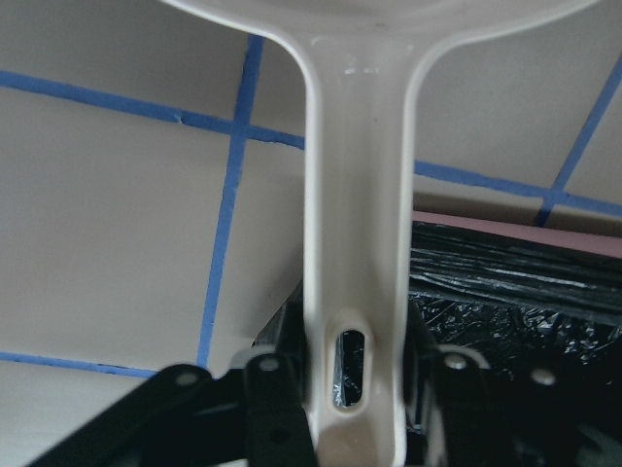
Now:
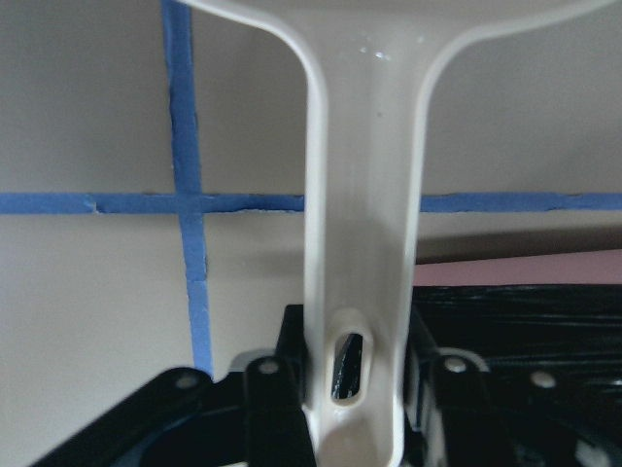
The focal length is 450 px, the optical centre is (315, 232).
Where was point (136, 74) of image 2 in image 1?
[227, 38]
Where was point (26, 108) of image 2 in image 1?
[155, 45]
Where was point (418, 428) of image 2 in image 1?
on the gripper
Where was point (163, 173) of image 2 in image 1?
[228, 105]
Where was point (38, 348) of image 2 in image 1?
[113, 212]
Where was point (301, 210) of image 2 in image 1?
hidden
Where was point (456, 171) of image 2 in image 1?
[417, 145]
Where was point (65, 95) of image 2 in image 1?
[181, 43]
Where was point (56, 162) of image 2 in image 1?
[164, 84]
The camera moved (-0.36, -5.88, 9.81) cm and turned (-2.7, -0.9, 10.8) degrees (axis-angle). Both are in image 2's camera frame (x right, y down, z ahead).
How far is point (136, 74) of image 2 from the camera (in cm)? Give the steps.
Match in image 1: (227, 38)
Lens distortion: small
Without the rotation = (227, 38) rotated by (2.7, 0.9, -10.8) degrees = (195, 33)
Parallax in x = 195 − 136 = 59 px
Pixels from centre = 195 − 315 = -120 px
Depth = (focal length × move right − pixels from centre × move ahead) ÷ parallax = (450 × (-0.36) − (-120) × 9.81) ÷ 59 = (-162 − (-1177.2)) ÷ 59 = 1015.2 ÷ 59 = 17.2 cm
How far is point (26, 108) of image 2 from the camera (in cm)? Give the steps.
Match in image 1: (155, 45)
Lens distortion: small
Without the rotation = (155, 45) rotated by (2.7, 0.9, -10.8) degrees = (125, 54)
Parallax in x = 125 − 26 = 99 px
Pixels from centre = 125 − 315 = -190 px
Depth = (focal length × move right − pixels from centre × move ahead) ÷ parallax = (450 × (-0.36) − (-190) × 9.81) ÷ 99 = (-162 − (-1863.9)) ÷ 99 = 1701.9 ÷ 99 = 17.2 cm
